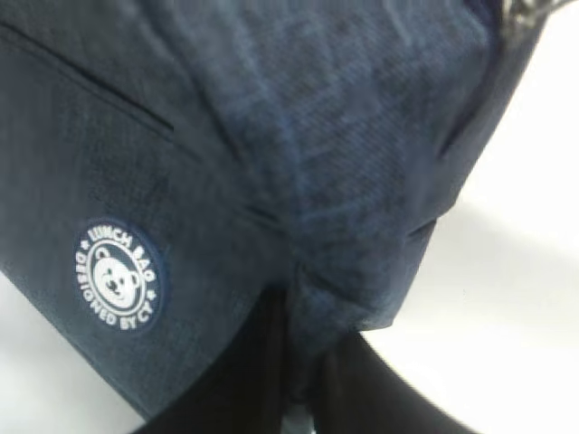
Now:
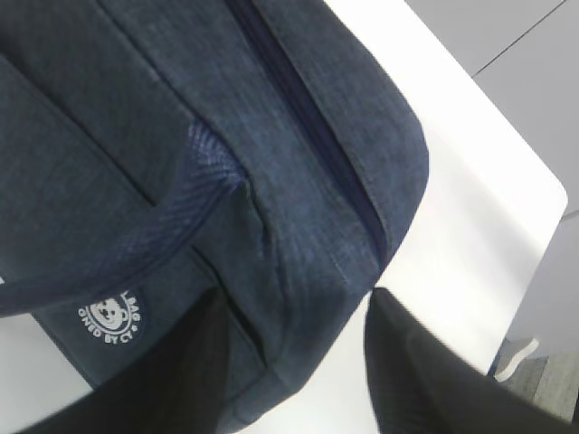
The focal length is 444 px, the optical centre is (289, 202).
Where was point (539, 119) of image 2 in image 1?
out of view
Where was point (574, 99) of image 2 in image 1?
out of view
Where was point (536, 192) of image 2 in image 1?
out of view
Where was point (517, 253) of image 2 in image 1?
out of view
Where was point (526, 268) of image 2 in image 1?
out of view
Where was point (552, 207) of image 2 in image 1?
out of view
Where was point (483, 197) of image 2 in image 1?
out of view
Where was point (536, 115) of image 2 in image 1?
out of view
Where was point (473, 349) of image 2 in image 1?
out of view
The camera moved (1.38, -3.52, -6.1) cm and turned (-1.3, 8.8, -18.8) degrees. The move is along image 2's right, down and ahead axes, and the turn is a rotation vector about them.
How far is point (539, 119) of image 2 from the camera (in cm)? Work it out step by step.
In image 1: out of view, so can't triangulate
Depth by eye ≈ 79.8 cm
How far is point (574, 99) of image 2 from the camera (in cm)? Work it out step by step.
In image 1: out of view, so can't triangulate
Depth by eye ≈ 74.2 cm
